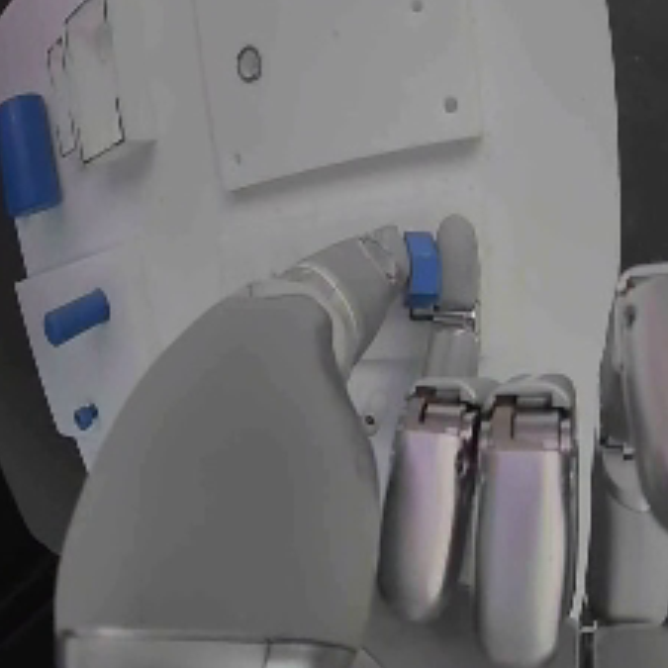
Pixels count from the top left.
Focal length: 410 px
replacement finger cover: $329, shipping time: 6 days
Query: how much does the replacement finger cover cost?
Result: $329
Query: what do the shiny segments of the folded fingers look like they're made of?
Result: metal, or metallic-looking plastic
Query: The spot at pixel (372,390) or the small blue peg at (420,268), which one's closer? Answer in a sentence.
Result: Between the small blue peg at (420,268) and the spot at pixel (372,390), the lens is nearest to the small blue peg at (420,268).
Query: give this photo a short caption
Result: robot hand gripping a blue block
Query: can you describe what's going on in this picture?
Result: a grey robotic hand is pinching a small blue block between its thumb and a finger over a white surface. raised white panels sit around it, one with a few round holes, and some blue cylindrical pieces are on the left. the area beyond the white surface is dark.
